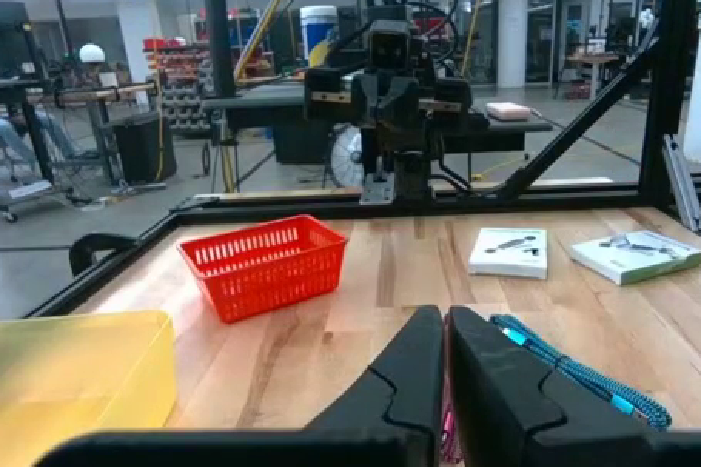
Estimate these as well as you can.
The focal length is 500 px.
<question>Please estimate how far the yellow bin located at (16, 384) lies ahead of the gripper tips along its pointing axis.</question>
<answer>Roughly 22.2 centimeters.</answer>
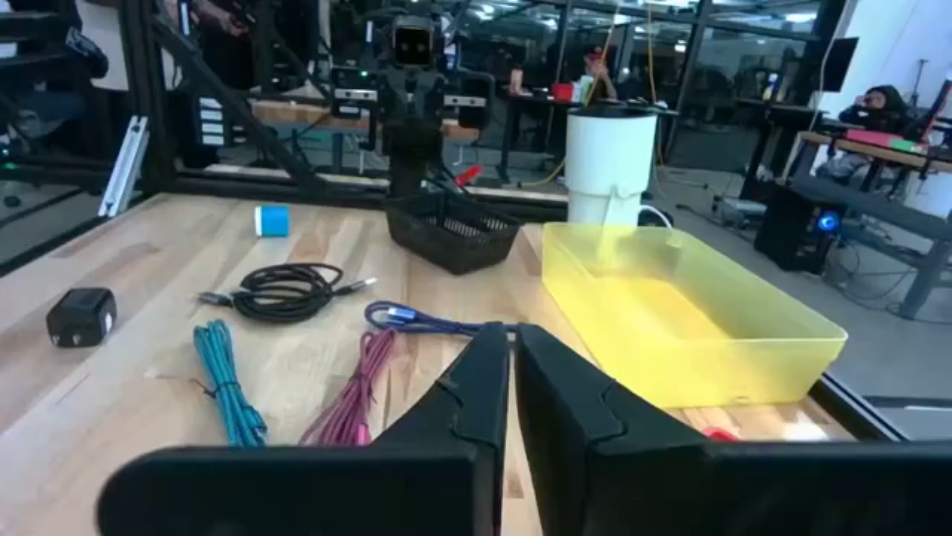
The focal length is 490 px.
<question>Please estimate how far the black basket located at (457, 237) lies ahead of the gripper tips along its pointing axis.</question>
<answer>Roughly 41.9 centimeters.</answer>
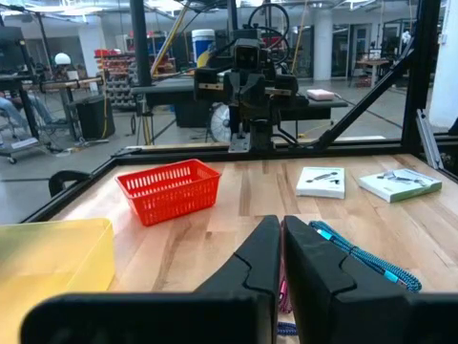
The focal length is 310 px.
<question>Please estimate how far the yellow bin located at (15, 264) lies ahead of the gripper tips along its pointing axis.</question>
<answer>Roughly 22.2 centimeters.</answer>
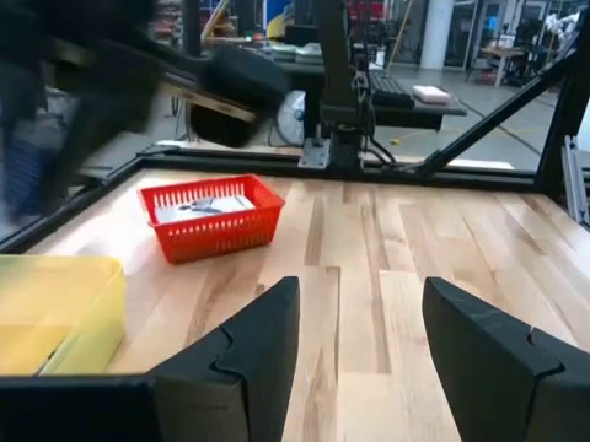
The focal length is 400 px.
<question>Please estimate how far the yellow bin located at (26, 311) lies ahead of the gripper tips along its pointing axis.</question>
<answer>Roughly 20.0 centimeters.</answer>
